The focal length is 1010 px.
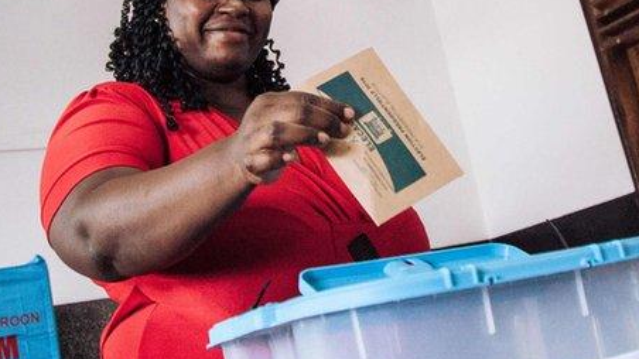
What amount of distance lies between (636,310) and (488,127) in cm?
517

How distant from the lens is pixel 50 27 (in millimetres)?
5174

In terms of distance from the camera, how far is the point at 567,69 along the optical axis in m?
5.33

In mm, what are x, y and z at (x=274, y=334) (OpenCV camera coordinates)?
(-38, 135, 894)

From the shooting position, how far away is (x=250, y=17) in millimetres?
1280

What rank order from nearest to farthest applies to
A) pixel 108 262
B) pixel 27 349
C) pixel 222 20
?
1. pixel 108 262
2. pixel 222 20
3. pixel 27 349

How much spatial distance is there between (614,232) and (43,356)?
2.85 meters

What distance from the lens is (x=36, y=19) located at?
514cm

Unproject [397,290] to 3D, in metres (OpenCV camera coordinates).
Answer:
(0.06, 0.09, 0.80)

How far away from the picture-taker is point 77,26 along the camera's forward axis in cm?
524

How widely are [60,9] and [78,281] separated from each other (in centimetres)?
144

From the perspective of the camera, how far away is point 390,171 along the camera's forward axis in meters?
1.02

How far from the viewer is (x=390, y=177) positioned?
1019mm

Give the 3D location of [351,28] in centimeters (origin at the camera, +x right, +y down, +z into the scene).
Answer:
(19, -90, 599)

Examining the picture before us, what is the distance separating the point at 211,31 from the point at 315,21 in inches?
185

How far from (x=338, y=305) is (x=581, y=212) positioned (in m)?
4.71

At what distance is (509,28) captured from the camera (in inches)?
225

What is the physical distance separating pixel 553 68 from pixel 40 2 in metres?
2.73

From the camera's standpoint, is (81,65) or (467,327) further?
(81,65)

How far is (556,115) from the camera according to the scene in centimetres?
545

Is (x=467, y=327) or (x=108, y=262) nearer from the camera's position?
(x=467, y=327)

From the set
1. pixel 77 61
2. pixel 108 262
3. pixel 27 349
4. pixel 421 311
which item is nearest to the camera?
pixel 421 311

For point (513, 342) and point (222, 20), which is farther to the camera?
point (222, 20)
